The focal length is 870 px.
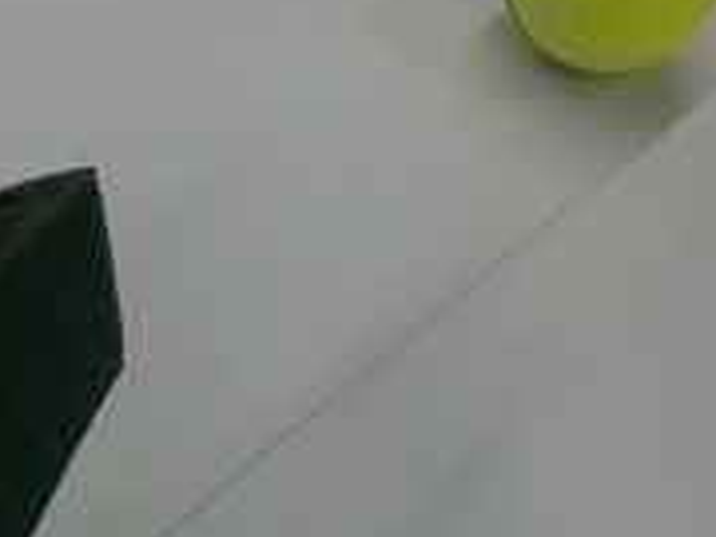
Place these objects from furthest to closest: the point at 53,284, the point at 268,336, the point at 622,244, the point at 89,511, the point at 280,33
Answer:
the point at 280,33 → the point at 622,244 → the point at 268,336 → the point at 89,511 → the point at 53,284

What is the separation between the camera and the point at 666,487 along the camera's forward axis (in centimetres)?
19.4

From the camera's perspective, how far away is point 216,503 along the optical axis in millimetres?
186

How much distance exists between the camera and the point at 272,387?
0.203 m

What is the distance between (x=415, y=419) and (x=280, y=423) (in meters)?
0.031

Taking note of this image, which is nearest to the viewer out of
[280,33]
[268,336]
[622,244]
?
[268,336]

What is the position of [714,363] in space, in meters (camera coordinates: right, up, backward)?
(0.091, -0.024, -0.214)

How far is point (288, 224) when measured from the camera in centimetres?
23.0

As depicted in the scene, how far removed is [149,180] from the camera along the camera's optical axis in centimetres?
23.5

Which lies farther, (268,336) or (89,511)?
(268,336)

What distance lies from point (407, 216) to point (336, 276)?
28 millimetres

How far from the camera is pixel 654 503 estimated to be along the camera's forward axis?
0.629 feet

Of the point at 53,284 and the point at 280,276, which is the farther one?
the point at 280,276

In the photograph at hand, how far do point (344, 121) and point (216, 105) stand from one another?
0.120 ft

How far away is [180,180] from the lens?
23.6 cm

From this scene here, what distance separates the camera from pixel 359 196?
0.237 meters

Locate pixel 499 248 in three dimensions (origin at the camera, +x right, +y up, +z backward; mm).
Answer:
(38, 5, -230)

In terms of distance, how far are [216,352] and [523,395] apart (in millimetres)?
74

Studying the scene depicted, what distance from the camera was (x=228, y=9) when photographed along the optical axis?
0.276 metres

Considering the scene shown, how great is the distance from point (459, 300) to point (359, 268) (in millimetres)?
27

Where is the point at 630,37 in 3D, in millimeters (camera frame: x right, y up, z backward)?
(76, 64, -238)

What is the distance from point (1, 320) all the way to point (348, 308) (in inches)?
5.53

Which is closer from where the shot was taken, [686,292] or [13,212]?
[13,212]
